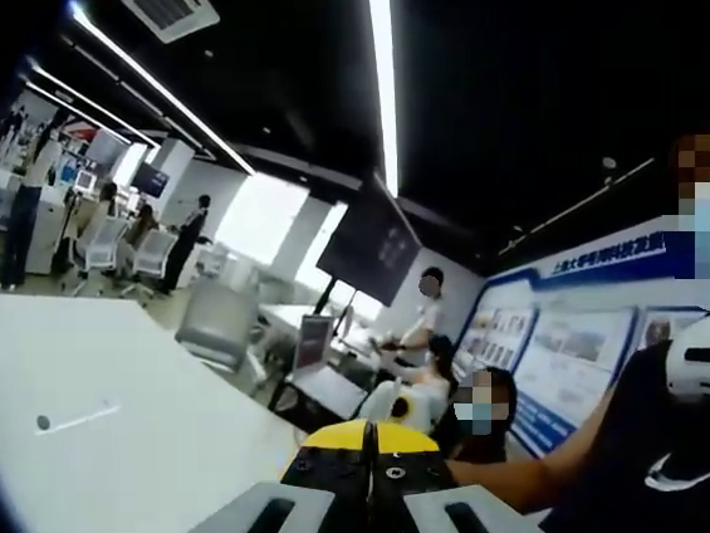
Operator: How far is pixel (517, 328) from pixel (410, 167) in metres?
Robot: 2.24
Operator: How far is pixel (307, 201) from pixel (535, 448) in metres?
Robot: 5.12
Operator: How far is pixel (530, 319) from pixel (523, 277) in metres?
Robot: 0.85
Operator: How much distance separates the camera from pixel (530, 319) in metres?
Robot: 2.12
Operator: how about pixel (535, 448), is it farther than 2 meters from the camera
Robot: nope
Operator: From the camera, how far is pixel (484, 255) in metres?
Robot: 3.87
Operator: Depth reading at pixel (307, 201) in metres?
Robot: 5.11
